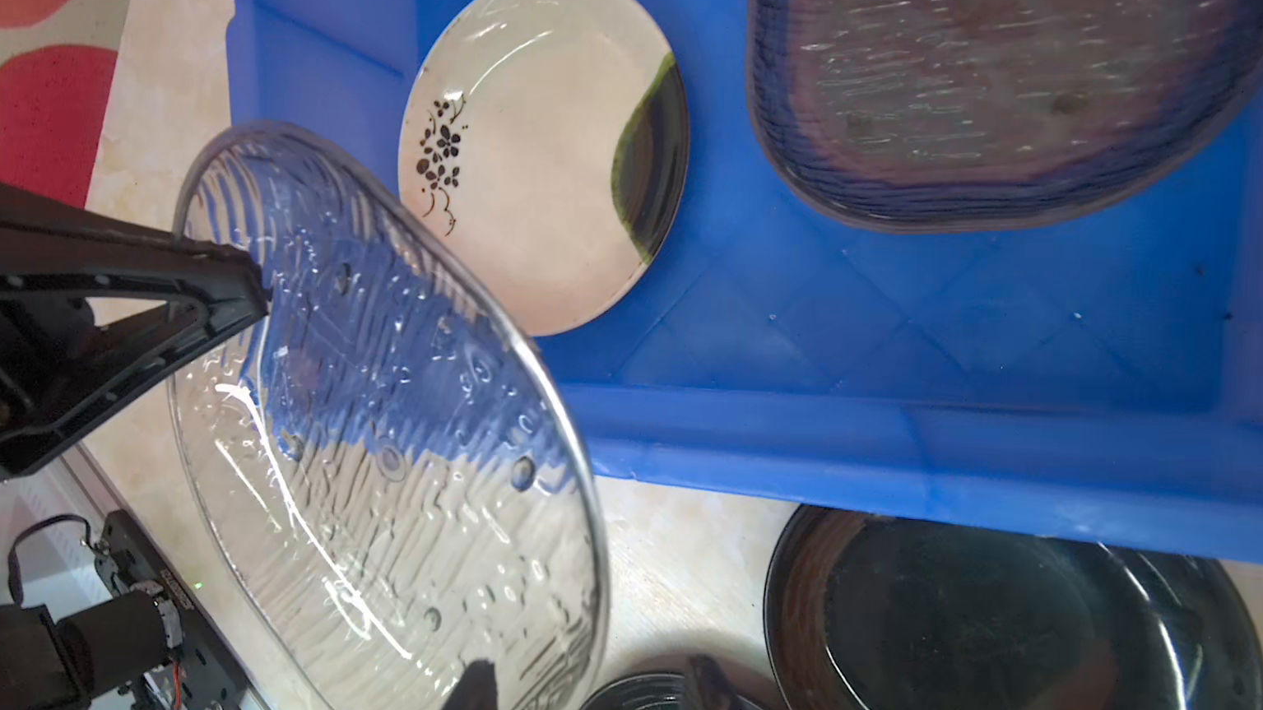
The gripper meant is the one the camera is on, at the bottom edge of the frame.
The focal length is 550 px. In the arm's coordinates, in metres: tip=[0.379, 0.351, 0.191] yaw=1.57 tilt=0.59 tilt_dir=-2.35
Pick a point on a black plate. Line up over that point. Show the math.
Black plate: at (1020, 685)
Going straight down, the gripper lands at: (743, 470)
Error right in the image ≈ 0.103 m
Error up in the image ≈ -0.067 m
Image right, in the arm's axes = (cos(yaw), sin(yaw)) = (cos(1.57), sin(1.57)) = (0.001, 1.000)
Image up, in the arm's axes = (-sin(yaw), cos(yaw)) = (-1.000, 0.001)
Move = error right · image right + error up · image up = 0.103 · (0.001, 1.000) + (-0.067) · (-1.000, 0.001) = (0.067, 0.103) m
Goal = tip + move = (0.379, 0.351) + (0.067, 0.103) = (0.446, 0.454) m
Distance to move = √(0.067² + 0.103²) = 0.123 m
Already lined up (within 0.02 m)? 0.123 ≥ 0.02, so no
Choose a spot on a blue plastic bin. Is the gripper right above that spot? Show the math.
Blue plastic bin: at (1108, 377)
Going straight down, the gripper lands at: (743, 470)
Error right in the image ≈ 0.123 m
Error up in the image ≈ 0.043 m
Image right, in the arm's axes = (cos(yaw), sin(yaw)) = (cos(1.57), sin(1.57)) = (0.001, 1.000)
Image up, in the arm's axes = (-sin(yaw), cos(yaw)) = (-1.000, 0.001)
Move = error right · image right + error up · image up = 0.123 · (0.001, 1.000) + 0.043 · (-1.000, 0.001) = (-0.043, 0.123) m
Goal = tip + move = (0.379, 0.351) + (-0.043, 0.123) = (0.336, 0.474) m
Distance to move = √((-0.043)² + 0.123²) = 0.130 m
Lined up (within 0.02 m)? 0.130 ≥ 0.02, so no
